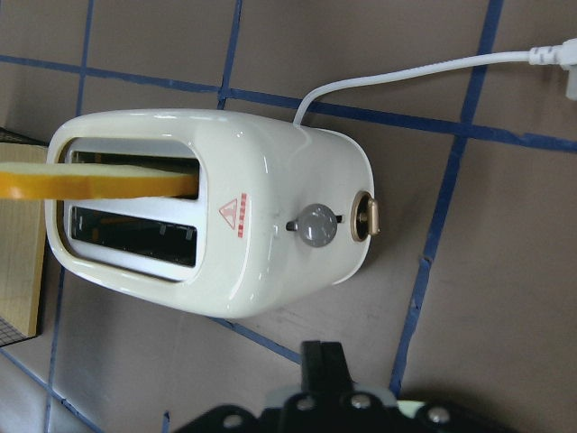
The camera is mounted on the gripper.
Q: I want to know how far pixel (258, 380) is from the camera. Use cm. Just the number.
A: 43
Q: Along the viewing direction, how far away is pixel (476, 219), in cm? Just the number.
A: 32
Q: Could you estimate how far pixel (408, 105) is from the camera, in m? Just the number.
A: 0.34
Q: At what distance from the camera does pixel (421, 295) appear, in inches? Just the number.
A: 13
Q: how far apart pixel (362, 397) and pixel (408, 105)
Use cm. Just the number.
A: 28
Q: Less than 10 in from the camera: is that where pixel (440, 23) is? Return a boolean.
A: False
